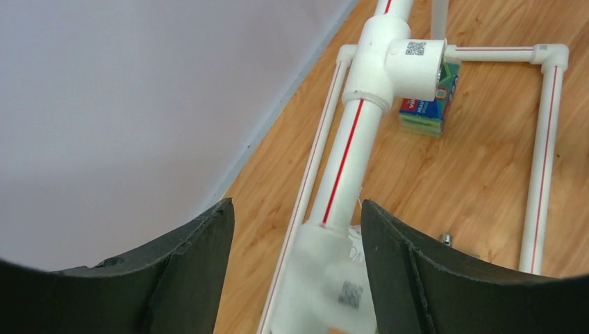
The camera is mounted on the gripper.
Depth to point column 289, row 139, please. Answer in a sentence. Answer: I'd estimate 67.8 cm.
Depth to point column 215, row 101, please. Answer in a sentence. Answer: I'd estimate 59.6 cm.
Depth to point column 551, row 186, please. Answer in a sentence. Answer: I'd estimate 46.6 cm.
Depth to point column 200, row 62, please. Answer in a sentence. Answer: I'd estimate 53.1 cm.
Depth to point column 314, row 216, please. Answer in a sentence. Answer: I'd estimate 17.8 cm.
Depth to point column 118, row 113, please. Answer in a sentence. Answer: I'd estimate 46.4 cm.
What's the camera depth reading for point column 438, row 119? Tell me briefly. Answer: Depth: 50.4 cm.
